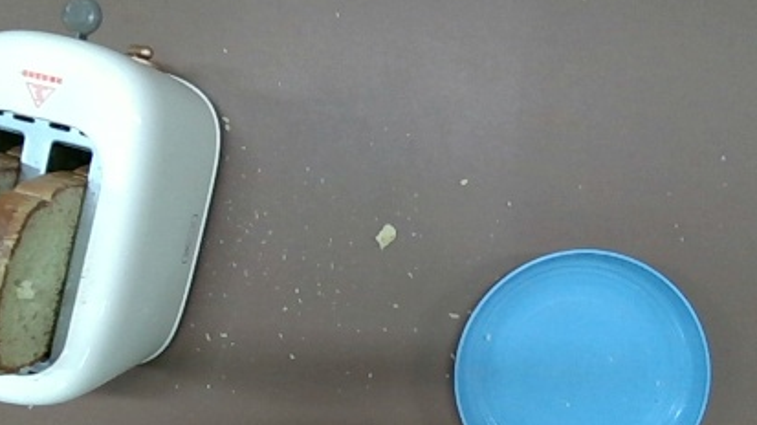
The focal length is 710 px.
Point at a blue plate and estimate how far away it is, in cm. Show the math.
Position in the image: (581, 380)
Edges: (457, 362), (707, 385)
Apparent size = √((707 - 457)² + (385 - 362)²) = 251 px
True size ≈ 19.5 cm
Depth = focal length × true size / apparent size = 710 × 19.5 / 251 = 55.2 cm
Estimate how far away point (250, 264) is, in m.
0.57
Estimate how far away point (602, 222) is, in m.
0.56
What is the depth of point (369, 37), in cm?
56.0
